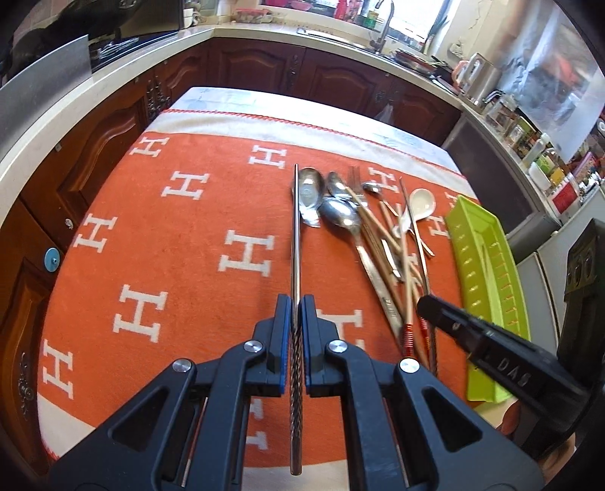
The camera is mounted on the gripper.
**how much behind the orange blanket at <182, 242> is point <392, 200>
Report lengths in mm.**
109

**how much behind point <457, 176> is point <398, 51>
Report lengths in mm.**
354

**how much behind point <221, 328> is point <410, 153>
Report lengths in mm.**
254

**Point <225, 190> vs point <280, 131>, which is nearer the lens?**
point <225, 190>

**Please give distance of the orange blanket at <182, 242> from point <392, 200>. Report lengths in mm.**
276

